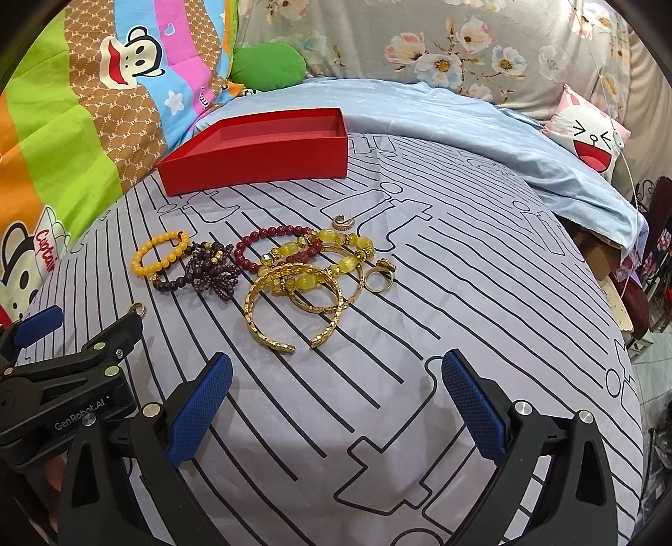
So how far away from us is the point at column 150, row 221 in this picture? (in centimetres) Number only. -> 23.9
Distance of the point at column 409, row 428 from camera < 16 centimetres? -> Yep.
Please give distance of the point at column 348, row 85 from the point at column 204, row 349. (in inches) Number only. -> 44.0
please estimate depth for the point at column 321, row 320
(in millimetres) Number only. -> 157
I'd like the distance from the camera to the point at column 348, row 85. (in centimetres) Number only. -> 84.9
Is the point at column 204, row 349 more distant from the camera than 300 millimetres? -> Nope.
